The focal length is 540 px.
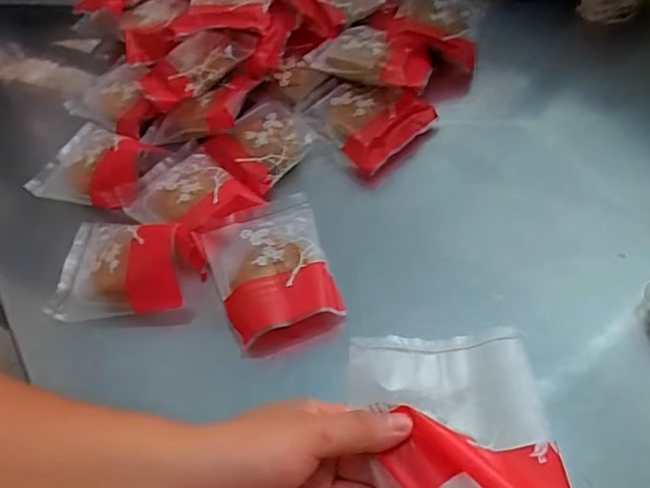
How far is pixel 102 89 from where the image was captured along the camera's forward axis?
642 millimetres

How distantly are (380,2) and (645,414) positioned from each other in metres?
0.498

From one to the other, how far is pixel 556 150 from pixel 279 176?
279 mm

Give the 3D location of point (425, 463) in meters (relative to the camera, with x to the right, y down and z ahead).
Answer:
(0.052, 0.113, 0.279)

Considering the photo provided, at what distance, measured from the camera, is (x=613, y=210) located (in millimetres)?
501

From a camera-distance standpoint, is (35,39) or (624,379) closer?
(624,379)

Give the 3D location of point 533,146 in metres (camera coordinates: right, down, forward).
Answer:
(0.212, -0.099, 0.554)

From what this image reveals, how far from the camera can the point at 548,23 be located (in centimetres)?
70.7

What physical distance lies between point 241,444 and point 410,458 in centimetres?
8.8

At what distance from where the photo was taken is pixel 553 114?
0.578m

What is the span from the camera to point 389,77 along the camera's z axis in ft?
1.827

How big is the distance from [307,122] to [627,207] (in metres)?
0.319

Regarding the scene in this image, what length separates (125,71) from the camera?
63.6cm

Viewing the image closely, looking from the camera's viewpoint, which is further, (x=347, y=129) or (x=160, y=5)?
(x=160, y=5)

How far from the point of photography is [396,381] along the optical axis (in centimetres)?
33.6

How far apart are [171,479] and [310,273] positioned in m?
0.242

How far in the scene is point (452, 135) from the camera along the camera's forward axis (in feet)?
1.899

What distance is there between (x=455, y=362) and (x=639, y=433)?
16.7cm

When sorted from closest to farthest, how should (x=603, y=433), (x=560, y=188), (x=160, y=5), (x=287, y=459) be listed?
(x=287, y=459), (x=603, y=433), (x=560, y=188), (x=160, y=5)

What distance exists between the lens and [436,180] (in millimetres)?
546

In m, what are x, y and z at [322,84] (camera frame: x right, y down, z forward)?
(-0.003, -0.175, 0.595)

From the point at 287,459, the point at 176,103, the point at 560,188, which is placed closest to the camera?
the point at 287,459
